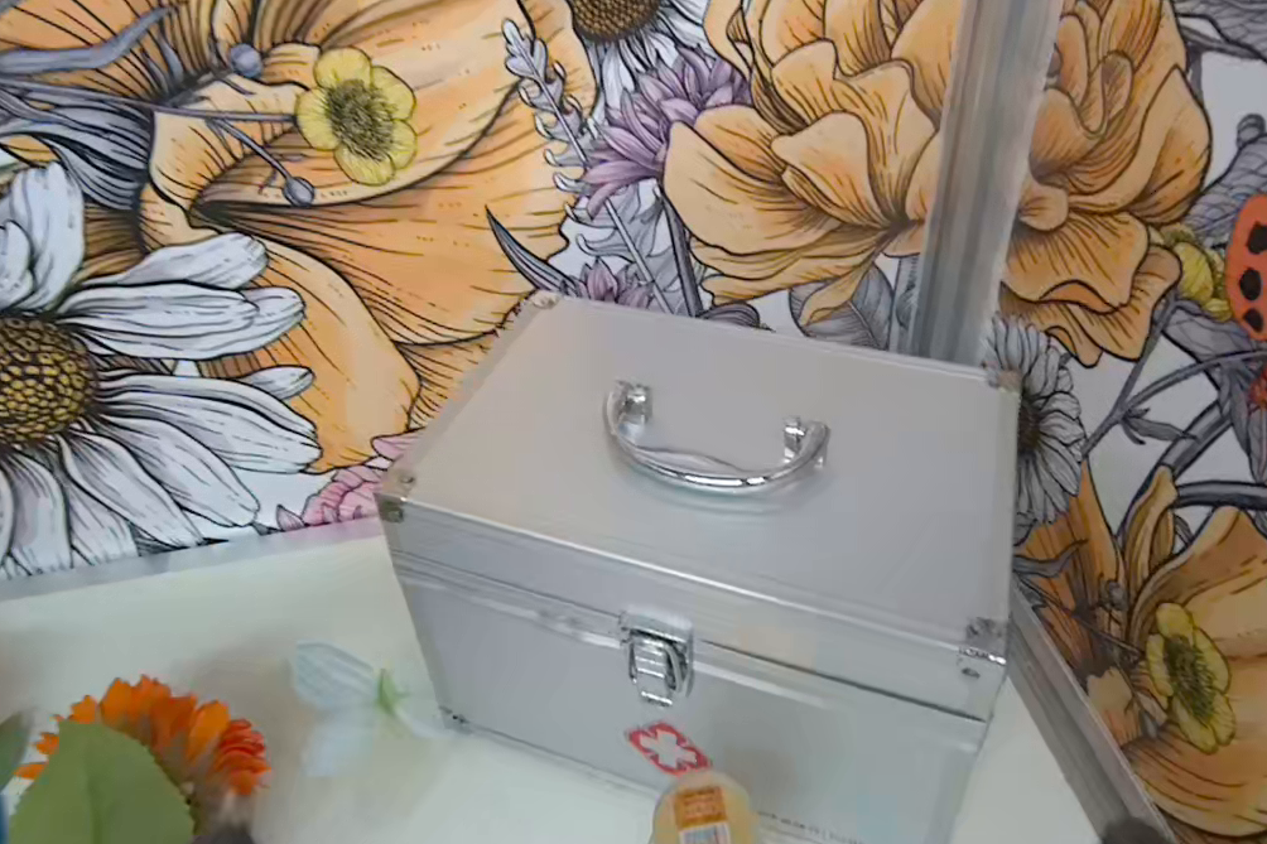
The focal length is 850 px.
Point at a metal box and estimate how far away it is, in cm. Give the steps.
Location: (699, 521)
Opposite edges: (411, 449), (1005, 647)
Apparent span = √((1005 − 411)² + (647 − 449)²) = 626 px
Physical span ≈ 24.5 cm
Distance = focal length × physical span ÷ apparent span = 850 × 24.5 ÷ 626 = 33.3 cm
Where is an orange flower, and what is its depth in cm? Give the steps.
Location: (211, 747)
Opposite edges: (113, 682), (252, 797)
Apparent span = √((252 − 113)² + (797 − 682)²) = 180 px
Physical span ≈ 8.1 cm
Distance = focal length × physical span ÷ apparent span = 850 × 8.1 ÷ 180 = 38.2 cm
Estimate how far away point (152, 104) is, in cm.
42.0
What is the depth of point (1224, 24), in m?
0.346
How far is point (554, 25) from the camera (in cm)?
44.0
